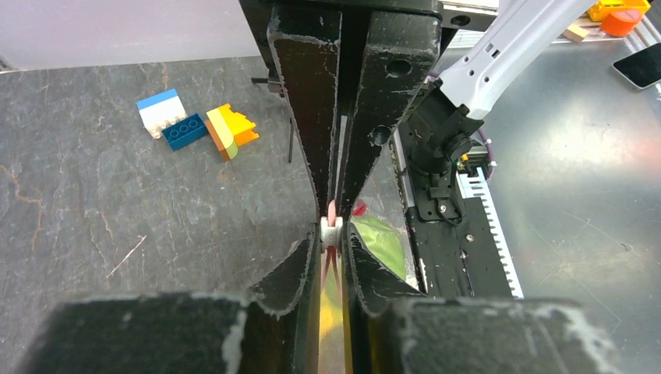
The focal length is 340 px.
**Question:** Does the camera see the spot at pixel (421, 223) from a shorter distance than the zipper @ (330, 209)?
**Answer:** no

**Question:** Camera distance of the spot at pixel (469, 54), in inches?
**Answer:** Around 14.9 in.

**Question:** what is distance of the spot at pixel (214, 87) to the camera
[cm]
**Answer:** I'd say 59.8 cm.

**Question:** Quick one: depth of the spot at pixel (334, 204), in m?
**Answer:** About 0.152 m from the camera.

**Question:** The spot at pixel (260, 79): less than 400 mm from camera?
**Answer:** no

